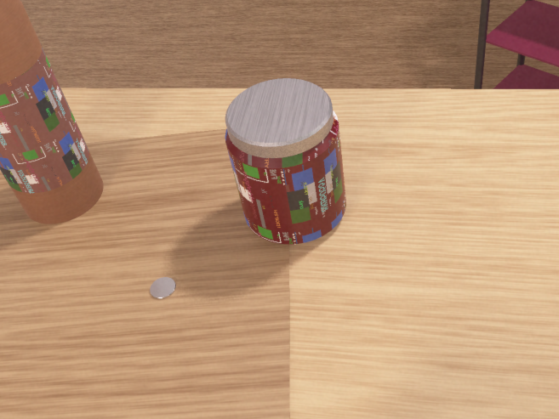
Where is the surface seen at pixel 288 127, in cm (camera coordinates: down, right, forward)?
(-6.1, 0.7, 50.5)

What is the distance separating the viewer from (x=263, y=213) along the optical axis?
0.548 metres

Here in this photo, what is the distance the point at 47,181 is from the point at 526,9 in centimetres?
144.0

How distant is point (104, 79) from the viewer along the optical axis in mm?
2441

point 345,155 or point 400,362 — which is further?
point 345,155

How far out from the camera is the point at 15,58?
0.523m

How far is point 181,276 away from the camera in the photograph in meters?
0.567

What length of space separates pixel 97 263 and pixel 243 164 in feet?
0.552

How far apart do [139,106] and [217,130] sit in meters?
0.104

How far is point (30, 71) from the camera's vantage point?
537 millimetres

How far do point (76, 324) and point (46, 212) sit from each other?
12.4 centimetres

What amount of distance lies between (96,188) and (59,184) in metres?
0.043

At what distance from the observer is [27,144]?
566mm

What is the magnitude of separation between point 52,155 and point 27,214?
0.085 m

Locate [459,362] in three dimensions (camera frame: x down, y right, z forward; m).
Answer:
(0.108, 0.127, 0.477)

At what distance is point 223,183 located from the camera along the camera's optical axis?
63.9cm

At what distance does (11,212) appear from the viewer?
25.64 inches

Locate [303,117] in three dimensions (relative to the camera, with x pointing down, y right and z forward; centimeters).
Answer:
(-6.8, 1.8, 51.1)

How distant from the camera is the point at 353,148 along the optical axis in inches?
25.58
